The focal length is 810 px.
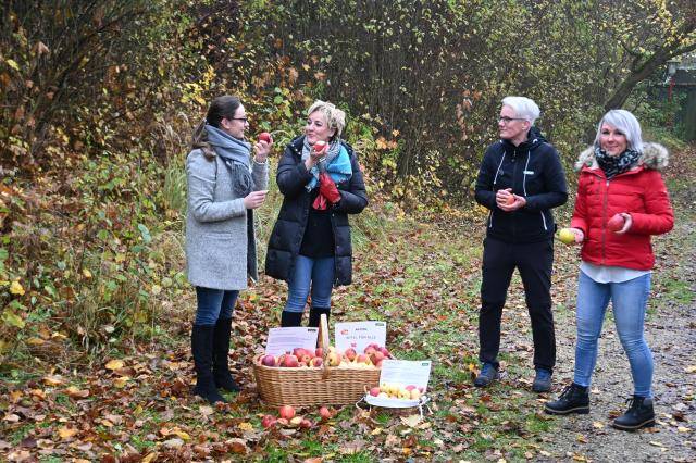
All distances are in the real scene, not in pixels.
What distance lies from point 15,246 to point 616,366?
16.1 ft

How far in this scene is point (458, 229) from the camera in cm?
1404

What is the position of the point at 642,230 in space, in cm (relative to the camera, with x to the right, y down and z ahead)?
(179, 0, 489)

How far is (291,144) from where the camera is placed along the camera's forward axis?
5570 millimetres

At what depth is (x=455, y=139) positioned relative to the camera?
604 inches

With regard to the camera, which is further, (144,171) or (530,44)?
(530,44)

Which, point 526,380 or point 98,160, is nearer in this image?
point 526,380

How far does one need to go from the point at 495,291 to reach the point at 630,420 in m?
1.26

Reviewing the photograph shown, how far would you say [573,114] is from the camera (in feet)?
58.7

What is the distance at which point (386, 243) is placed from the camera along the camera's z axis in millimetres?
11656

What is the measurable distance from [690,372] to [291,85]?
832cm

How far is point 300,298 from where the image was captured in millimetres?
5645

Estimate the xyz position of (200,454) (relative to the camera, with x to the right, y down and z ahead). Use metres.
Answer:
(-0.82, 1.24, 4.47)

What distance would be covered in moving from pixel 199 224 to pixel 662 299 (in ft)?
21.5

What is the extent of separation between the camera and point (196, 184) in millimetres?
5066

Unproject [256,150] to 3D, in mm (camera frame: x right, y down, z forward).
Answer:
(-612, -540, 5363)

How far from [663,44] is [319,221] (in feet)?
58.4

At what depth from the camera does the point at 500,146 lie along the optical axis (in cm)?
567

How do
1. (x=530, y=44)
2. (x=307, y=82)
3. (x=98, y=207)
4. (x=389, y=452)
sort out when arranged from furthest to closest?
(x=530, y=44), (x=307, y=82), (x=98, y=207), (x=389, y=452)

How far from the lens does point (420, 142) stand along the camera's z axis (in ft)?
48.3

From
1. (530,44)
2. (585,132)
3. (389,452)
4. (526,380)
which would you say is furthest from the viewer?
(585,132)

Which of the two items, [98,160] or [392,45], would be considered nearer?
[98,160]

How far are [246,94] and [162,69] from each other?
2645 mm
